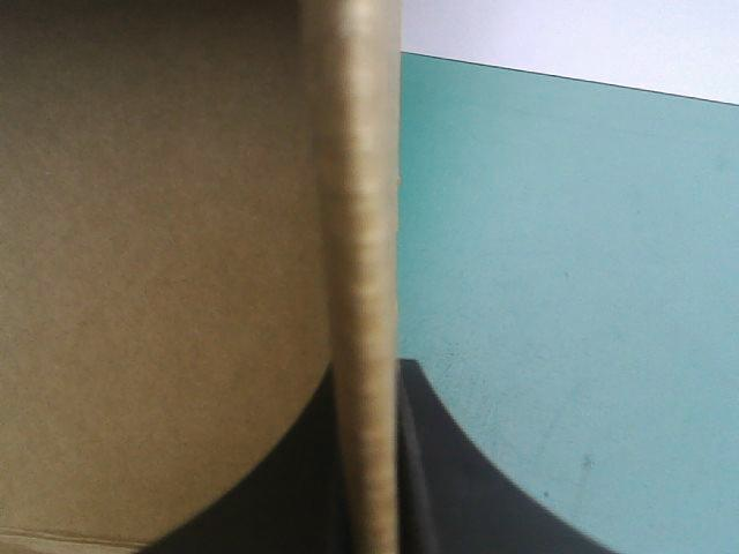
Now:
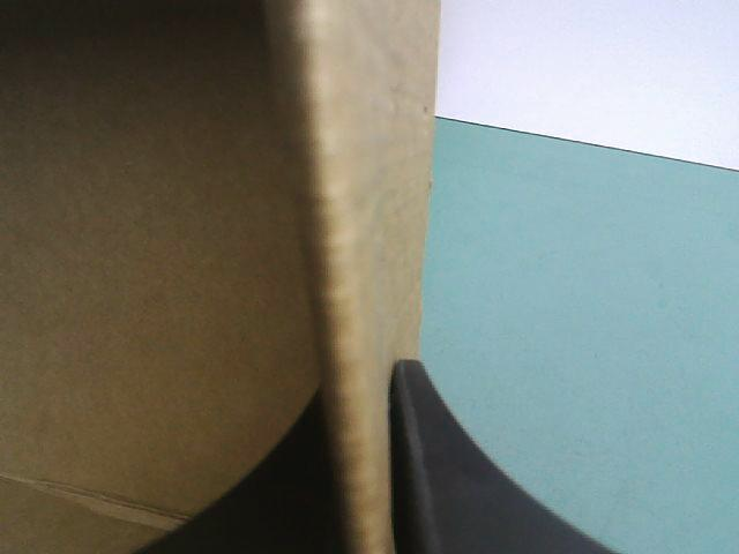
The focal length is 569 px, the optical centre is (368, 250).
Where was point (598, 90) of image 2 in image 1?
[590, 26]
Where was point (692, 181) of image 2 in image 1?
[681, 114]
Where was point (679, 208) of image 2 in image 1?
[664, 140]
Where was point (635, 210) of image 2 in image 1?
[620, 143]
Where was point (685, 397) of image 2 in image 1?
[645, 313]
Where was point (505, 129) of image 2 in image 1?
[500, 69]
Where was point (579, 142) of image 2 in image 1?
[570, 79]
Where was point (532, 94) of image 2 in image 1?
[526, 32]
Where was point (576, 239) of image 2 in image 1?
[558, 171]
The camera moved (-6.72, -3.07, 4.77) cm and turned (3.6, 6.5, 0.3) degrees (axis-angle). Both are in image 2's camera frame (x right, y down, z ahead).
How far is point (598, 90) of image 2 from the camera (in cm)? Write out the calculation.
Match in image 1: (590, 26)
Lens distortion: small
Without the rotation = (590, 26) rotated by (-3.6, -6.5, -0.3) degrees = (514, 73)
Disparity in x = 514 - 598 = -84 px
Pixels from centre = 514 - 368 = 146 px
Depth = (focal length * move right - pixels from centre * move ahead) / disparity = (569 * (-6.72) - 146 * 4.77) / (-84) = (-3823.68 - 696.42) / (-84) = -4520.1 / (-84) = 53.8 cm
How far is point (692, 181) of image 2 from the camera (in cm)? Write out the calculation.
Match in image 1: (681, 114)
Lens distortion: small
Without the rotation = (681, 114) rotated by (-3.6, -6.5, -0.3) degrees = (598, 156)
Disparity in x = 598 - 692 = -94 px
Pixels from centre = 598 - 368 = 230 px
Depth = (focal length * move right - pixels from centre * move ahead) / disparity = (569 * (-6.72) - 230 * 4.77) / (-94) = (-3823.68 - 1097.1) / (-94) = -4920.78 / (-94) = 52.3 cm
